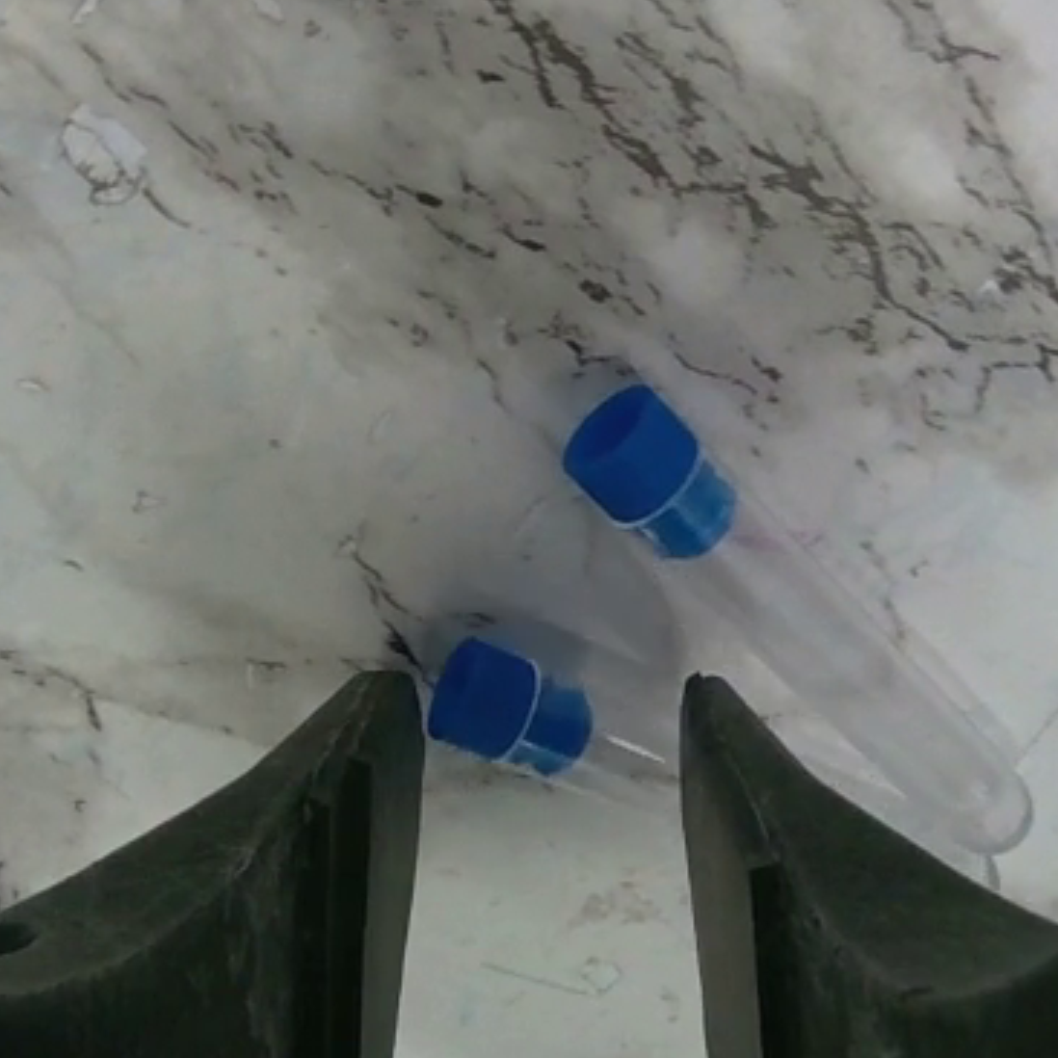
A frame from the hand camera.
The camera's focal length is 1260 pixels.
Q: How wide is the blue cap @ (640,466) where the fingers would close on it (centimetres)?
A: Around 1.2 centimeters, I'd say.
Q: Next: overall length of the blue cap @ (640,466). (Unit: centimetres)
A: around 1.9 centimeters
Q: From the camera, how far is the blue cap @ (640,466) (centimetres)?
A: About 13.1 centimeters from the camera.
